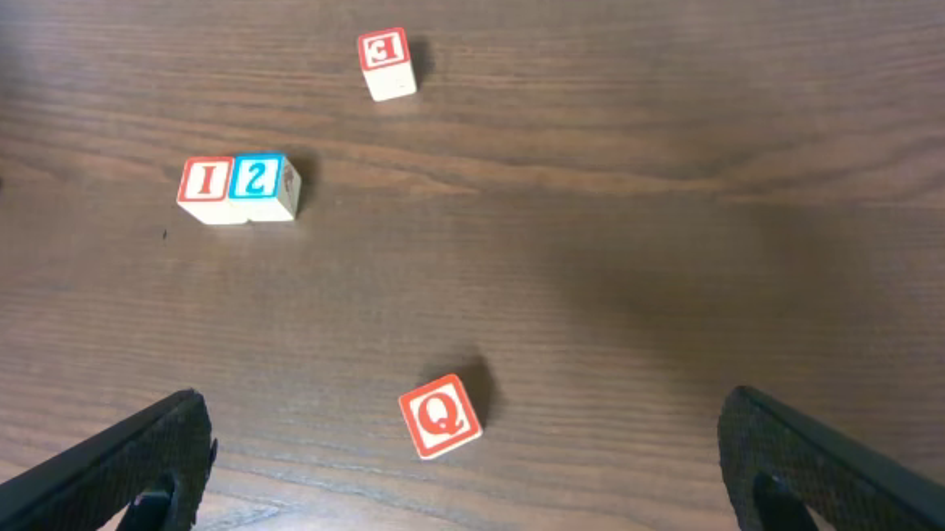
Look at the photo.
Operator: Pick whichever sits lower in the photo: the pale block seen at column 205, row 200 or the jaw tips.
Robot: The jaw tips.
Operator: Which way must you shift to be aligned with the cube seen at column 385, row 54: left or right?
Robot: Left.
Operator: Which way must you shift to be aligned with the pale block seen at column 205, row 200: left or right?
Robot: Left.
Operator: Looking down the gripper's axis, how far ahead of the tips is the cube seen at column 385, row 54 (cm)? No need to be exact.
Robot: Roughly 27cm.
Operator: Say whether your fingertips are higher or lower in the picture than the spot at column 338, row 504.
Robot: Higher.
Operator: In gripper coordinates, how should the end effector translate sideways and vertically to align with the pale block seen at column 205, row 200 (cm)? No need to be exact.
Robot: Left 14cm, down 3cm.
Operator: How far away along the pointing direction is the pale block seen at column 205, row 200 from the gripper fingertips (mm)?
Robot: Roughly 206mm.
